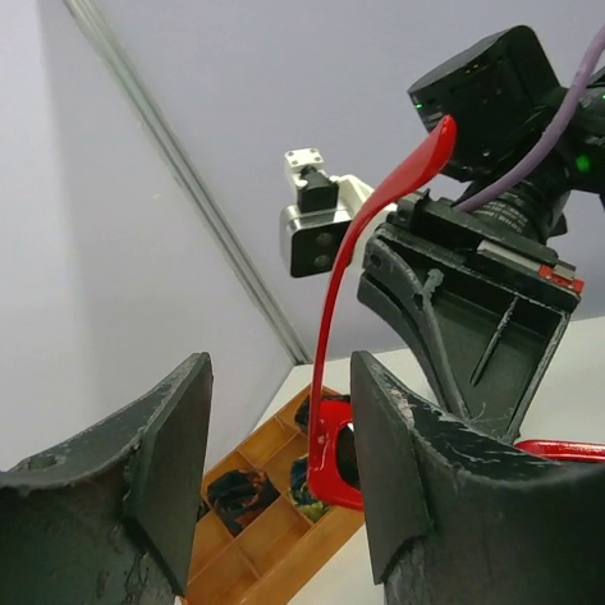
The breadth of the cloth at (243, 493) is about 8 centimeters.
